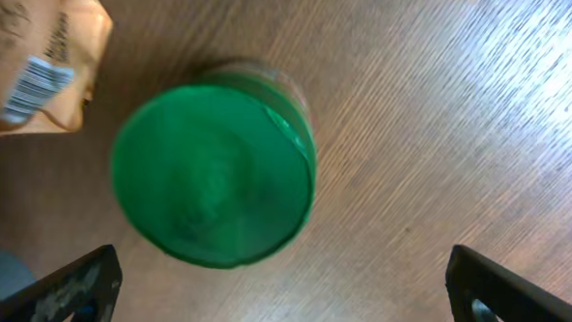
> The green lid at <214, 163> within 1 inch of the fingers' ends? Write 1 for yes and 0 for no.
0
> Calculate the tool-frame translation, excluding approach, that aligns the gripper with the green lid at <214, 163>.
left by 2.3 cm / up by 2.5 cm
